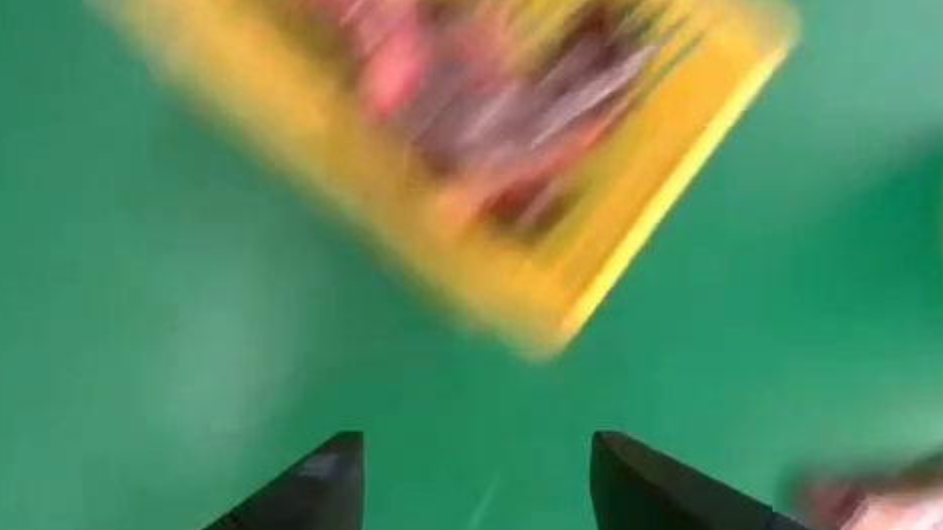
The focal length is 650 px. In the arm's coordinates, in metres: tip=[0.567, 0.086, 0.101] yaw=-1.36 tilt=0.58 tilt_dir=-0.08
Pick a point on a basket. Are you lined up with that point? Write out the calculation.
Basket: at (526, 286)
Going straight down, the gripper lands at: (409, 473)
Offset right in the image ~ 0.026 m
Offset up in the image ~ 0.050 m
Image right, in the arm's axes = (cos(yaw), sin(yaw)) = (cos(-1.36), sin(-1.36)) = (0.209, -0.978)
Image up, in the arm's axes = (-sin(yaw), cos(yaw)) = (0.978, 0.209)
Move = offset right * image right + offset up * image up = 0.026 * (0.209, -0.978) + 0.050 * (0.978, 0.209) = (0.054, -0.015) m
New position = tip + move = (0.567, 0.086) + (0.054, -0.015) = (0.621, 0.071) m
Distance to move = sqrt(0.054**2 + (-0.015)**2) = 0.056 m
Lined up (within 0.02 m)? 0.056 >= 0.02, so no
